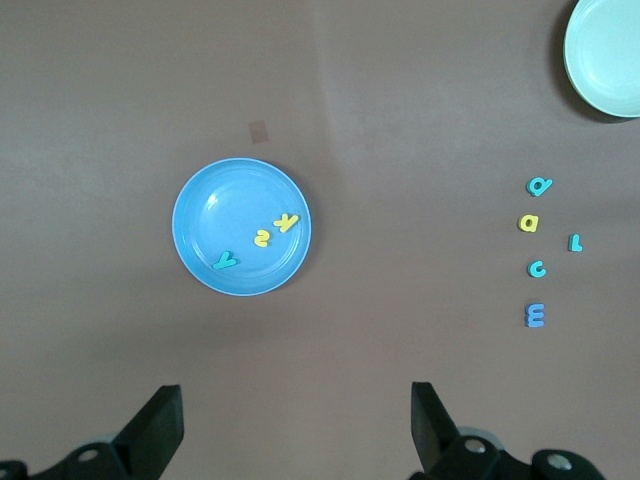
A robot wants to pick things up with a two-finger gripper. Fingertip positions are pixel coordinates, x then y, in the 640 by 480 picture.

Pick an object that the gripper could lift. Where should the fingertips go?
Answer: [[252, 231], [311, 247]]

